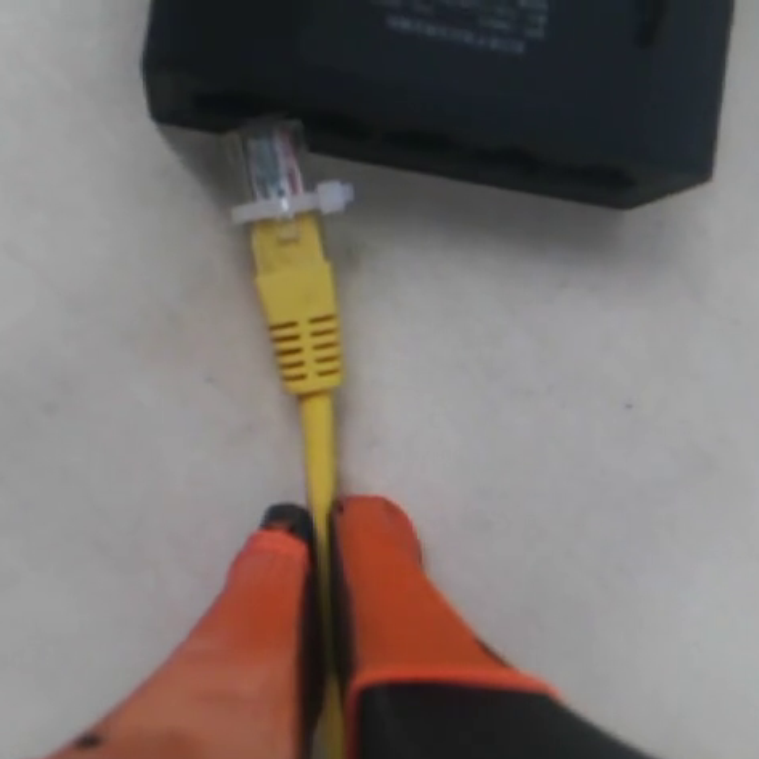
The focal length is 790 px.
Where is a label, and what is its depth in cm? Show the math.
Location: (504, 28)
Edge pixels: (387, 28), (547, 28)
Size in the image = 547 - 387 = 160 px
Actual size ≈ 2.3 cm
Depth = focal length * actual size / size in the image = 790 * 2.3 / 160 = 11.4 cm
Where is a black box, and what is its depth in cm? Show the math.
Location: (580, 100)
Edge pixels: (150, 104), (721, 104)
Size in the image = 721 - 150 = 571 px
Actual size ≈ 8.3 cm
Depth = focal length * actual size / size in the image = 790 * 8.3 / 571 = 11.5 cm
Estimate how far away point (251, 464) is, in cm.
12.8
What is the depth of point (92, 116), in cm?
12.5
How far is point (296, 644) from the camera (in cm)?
8.0
